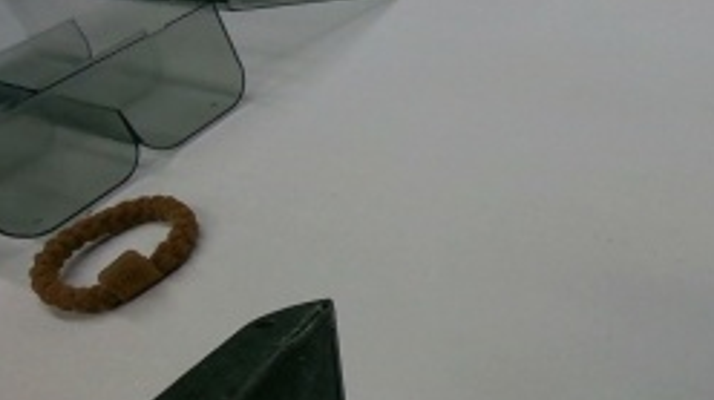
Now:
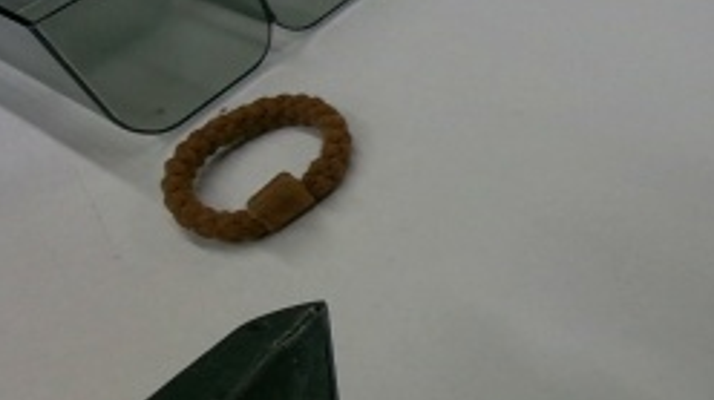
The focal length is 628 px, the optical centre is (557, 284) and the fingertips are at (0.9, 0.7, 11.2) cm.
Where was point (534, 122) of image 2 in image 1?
[349, 201]
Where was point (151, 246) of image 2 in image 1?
[18, 323]
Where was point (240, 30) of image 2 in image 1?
[112, 152]
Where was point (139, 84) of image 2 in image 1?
[21, 201]
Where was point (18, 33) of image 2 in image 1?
out of view
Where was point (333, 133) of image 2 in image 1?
[179, 221]
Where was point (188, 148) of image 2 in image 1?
[56, 243]
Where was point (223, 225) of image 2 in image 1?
[80, 298]
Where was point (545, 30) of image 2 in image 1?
[368, 133]
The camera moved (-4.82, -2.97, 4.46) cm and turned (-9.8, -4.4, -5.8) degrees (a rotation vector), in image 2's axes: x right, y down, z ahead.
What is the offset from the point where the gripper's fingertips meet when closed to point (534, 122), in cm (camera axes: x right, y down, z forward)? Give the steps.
In image 1: (349, 201)
Lens distortion: small
With the camera's turn undone = (349, 201) rotated by (9.8, 4.4, 5.8) degrees = (409, 72)
Disparity in x = 409 - 534 = -125 px
Pixels from centre = 409 - 557 = -148 px
Depth = (focal length * move right - pixels from centre * move ahead) / disparity = (628 * (-4.82) - (-148) * 4.46) / (-125) = (-3026.96 - (-660.08)) / (-125) = -2366.88 / (-125) = 18.9 cm
Right of the camera = (x - centre x) * depth / focal length = (534 - 557) * 18.9 / 628 = -0.7 cm
Down from the camera = (y - centre y) * depth / focal length = (122 - 284) * 18.9 / 628 = -4.9 cm
From the fingertips = (right, down, depth) - fingertips = (-0.7, -4.9, 18.9) - (0.9, 0.7, 11.2) = (-1.6, -5.6, 7.7) cm
If I closed now, would that point be between the fingertips? no
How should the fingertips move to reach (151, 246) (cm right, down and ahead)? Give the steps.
In image 1: (18, 323)
Lens distortion: small
With the camera's turn undone = (18, 323) rotated by (9.8, 4.4, 5.8) degrees = (96, 166)
Disparity in y = 166 - 246 = -80 px
Pixels from centre = 166 - 284 = -118 px
Depth = (focal length * move down - pixels from centre * move ahead) / disparity = (628 * (-2.97) - (-118) * 4.46) / (-80) = (-1865.16 - (-526.28)) / (-80) = -1338.88 / (-80) = 16.7 cm
Right of the camera = (x - centre x) * depth / focal length = (151 - 557) * 16.7 / 628 = -10.8 cm
Down from the camera = (y - centre y) * depth / focal length = (246 - 284) * 16.7 / 628 = -1.0 cm
From the fingertips = (right, down, depth) - fingertips = (-10.8, -1.0, 16.7) - (0.9, 0.7, 11.2) = (-11.7, -1.7, 5.5) cm
If I closed now, would that point be between the fingertips? no
